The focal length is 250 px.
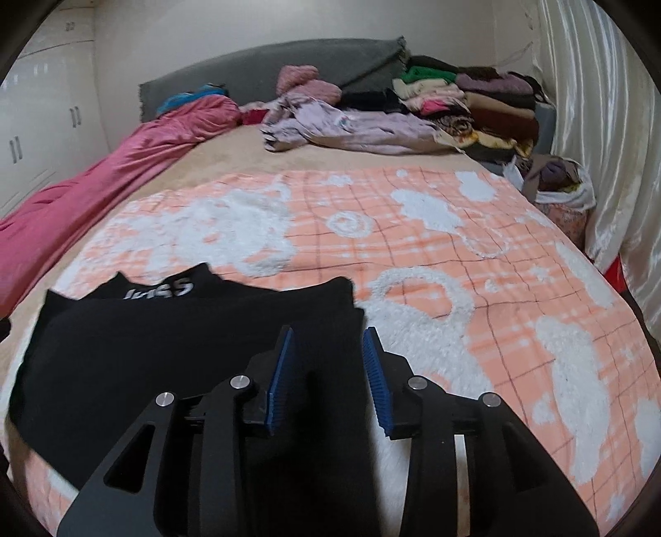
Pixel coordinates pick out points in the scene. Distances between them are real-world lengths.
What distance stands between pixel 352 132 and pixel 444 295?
23.51 inches

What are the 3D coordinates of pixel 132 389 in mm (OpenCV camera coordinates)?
(-156, 94, 138)

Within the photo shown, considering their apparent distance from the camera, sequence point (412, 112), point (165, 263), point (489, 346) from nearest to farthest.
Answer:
point (489, 346), point (165, 263), point (412, 112)

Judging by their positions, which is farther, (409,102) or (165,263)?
(409,102)

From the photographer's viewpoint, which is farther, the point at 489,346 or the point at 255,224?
the point at 255,224

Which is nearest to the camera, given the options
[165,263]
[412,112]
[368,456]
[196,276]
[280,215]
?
[368,456]

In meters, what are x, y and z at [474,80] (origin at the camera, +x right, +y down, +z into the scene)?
(0.891, -1.167, 1.010)

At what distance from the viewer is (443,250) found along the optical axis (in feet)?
0.888

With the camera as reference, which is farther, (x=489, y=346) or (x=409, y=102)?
(x=409, y=102)

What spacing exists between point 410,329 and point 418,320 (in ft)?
0.041

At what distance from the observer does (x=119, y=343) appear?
166mm

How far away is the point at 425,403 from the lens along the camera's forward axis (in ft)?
0.211

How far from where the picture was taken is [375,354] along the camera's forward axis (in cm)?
9.6

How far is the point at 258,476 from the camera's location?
4.00 inches

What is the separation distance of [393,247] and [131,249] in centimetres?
40.4

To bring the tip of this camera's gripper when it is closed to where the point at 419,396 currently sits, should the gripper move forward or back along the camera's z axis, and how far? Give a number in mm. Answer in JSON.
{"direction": "back", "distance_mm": 61}

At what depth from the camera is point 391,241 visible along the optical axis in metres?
0.291

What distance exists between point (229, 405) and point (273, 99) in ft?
6.184

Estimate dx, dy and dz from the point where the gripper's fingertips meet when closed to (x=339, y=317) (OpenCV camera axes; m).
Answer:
(0.007, -0.002, 0.056)

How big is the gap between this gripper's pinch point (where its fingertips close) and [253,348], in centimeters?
7.1

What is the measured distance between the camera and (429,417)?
59 millimetres

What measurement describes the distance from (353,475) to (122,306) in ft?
0.838

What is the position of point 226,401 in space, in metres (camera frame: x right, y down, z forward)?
(-0.031, 0.039, 0.064)

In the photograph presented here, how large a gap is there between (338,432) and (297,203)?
32.8 cm

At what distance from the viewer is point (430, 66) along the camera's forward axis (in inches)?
41.76

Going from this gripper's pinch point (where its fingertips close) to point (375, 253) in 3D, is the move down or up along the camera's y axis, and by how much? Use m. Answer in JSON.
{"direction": "up", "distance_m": 0.056}

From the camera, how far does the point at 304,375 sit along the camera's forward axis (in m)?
0.152
